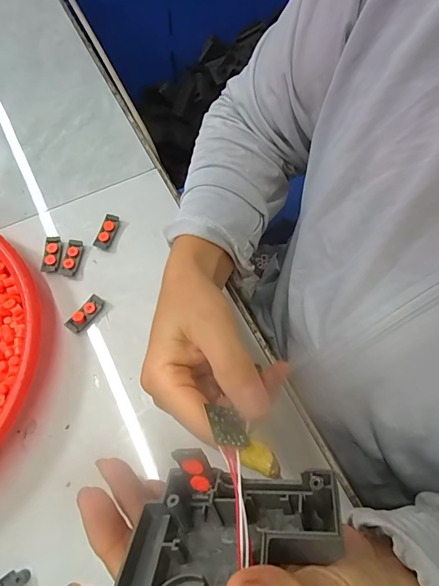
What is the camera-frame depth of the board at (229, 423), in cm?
17.5
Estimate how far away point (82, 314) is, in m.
0.308
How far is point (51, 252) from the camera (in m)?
0.332
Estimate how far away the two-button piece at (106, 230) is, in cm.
34.5
